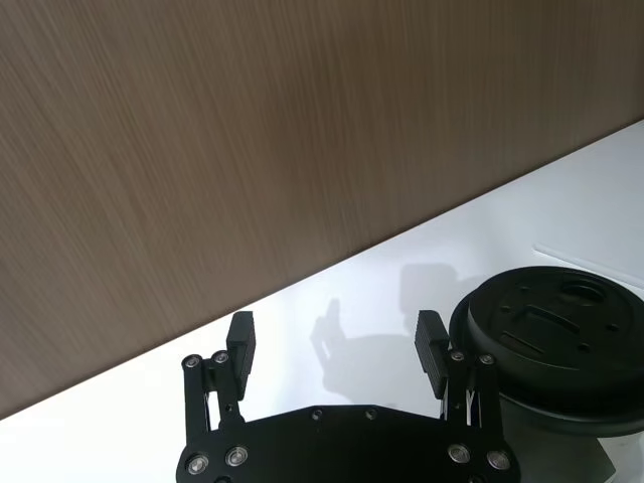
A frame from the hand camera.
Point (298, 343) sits 337 millimeters from the camera.
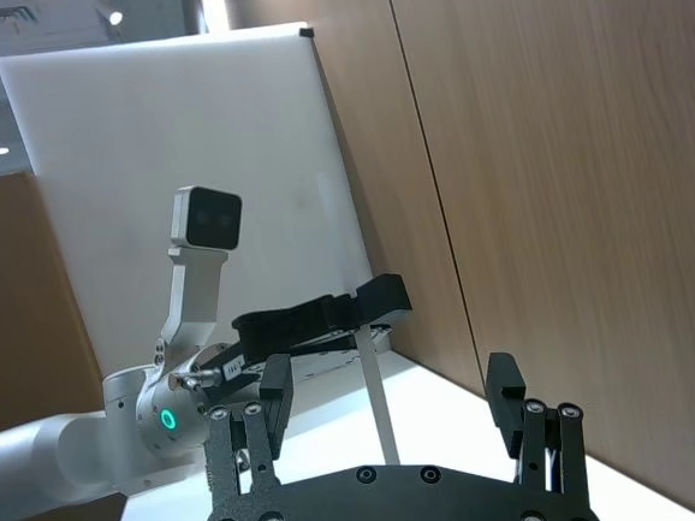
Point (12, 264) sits 777 millimeters from the camera.
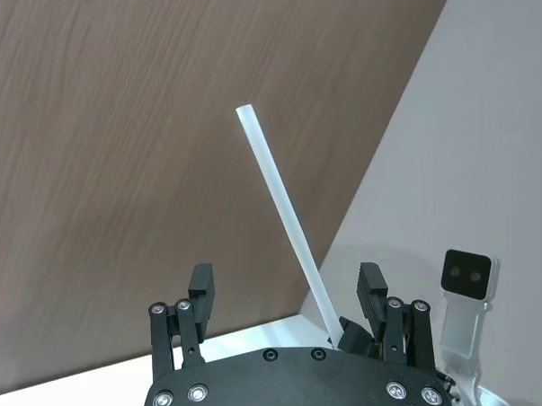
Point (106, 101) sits 308 millimeters from the camera.
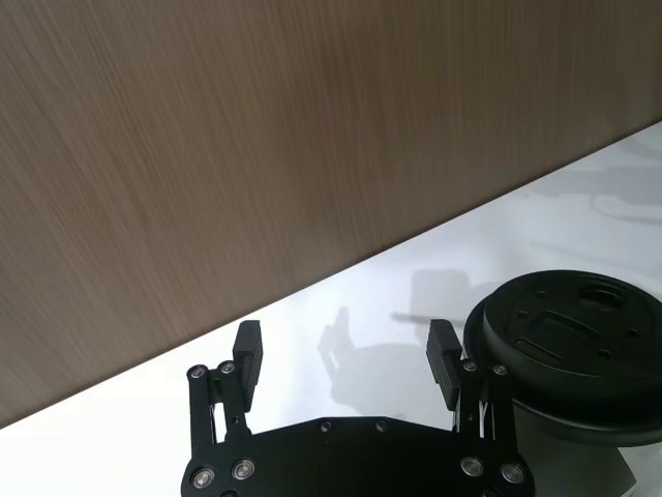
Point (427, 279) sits 387 millimeters from the camera.
